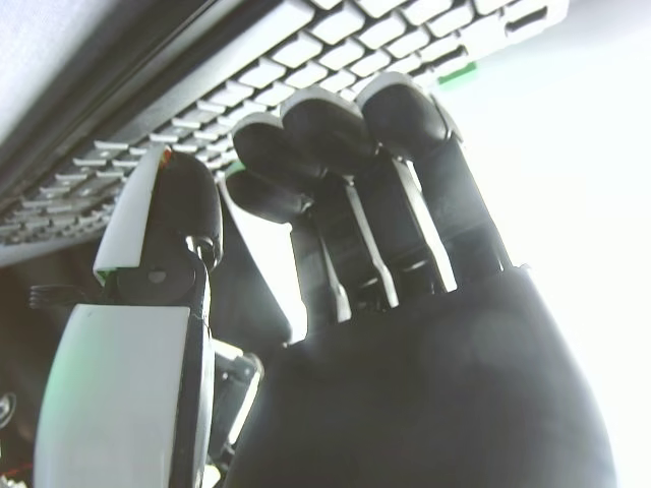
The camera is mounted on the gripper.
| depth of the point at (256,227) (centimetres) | 54.0 |
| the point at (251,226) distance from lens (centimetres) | 54.2 |
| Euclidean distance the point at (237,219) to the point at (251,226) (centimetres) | 2.6 |
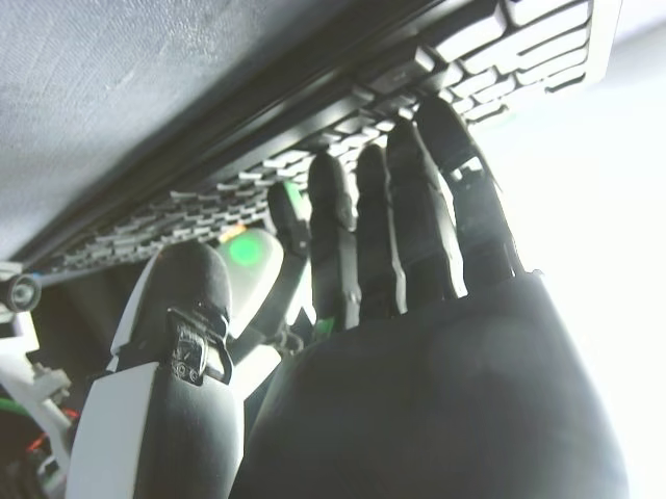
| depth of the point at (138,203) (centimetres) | 19.1 |
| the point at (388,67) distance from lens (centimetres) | 10.4 |
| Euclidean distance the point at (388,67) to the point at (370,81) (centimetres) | 0.8 |
